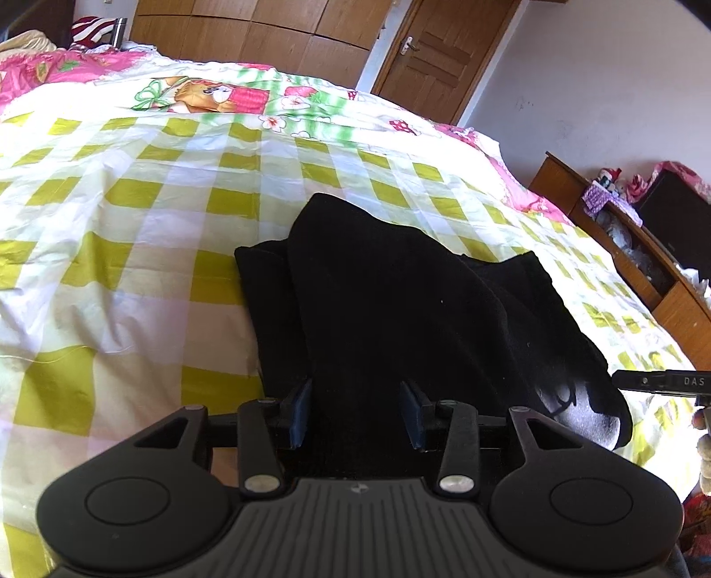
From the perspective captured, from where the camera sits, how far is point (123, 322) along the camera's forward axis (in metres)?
0.169

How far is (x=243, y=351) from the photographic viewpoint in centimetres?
19.7

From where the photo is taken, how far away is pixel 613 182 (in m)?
1.356

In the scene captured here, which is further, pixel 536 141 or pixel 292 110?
pixel 536 141

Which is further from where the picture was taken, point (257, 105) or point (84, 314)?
point (257, 105)

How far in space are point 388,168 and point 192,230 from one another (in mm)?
379

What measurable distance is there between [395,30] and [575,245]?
2475 millimetres

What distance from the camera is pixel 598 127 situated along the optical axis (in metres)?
1.468

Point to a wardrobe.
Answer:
(249, 31)

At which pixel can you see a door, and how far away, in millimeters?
(435, 57), 2215 millimeters

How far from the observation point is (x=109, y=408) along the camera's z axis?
0.126 m

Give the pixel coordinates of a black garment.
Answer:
(400,302)

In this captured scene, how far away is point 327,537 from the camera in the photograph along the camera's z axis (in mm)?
46

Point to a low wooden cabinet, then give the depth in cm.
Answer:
[622, 250], 102.5 cm

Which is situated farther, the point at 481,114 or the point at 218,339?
the point at 481,114

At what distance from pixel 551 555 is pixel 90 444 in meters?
0.178

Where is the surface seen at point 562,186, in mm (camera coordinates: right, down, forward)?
(1012, -610, 1331)

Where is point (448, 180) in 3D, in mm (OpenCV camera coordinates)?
(172, -246, 583)

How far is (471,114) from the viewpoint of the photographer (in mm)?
2687

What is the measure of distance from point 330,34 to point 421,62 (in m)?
1.039

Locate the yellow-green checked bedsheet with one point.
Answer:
(132, 231)

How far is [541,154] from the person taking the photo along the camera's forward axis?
1.954 m
